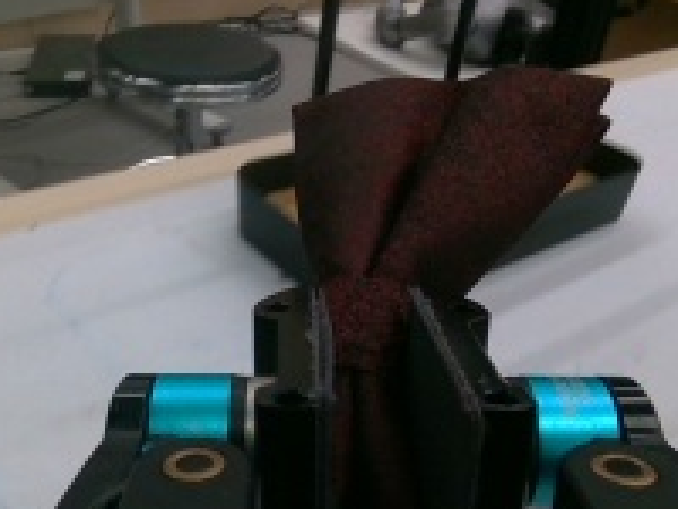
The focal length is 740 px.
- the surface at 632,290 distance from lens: 0.3m
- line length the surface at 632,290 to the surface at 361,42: 2.5m
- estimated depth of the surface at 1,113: 2.0m
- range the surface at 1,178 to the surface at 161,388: 1.8m
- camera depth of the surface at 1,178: 1.7m
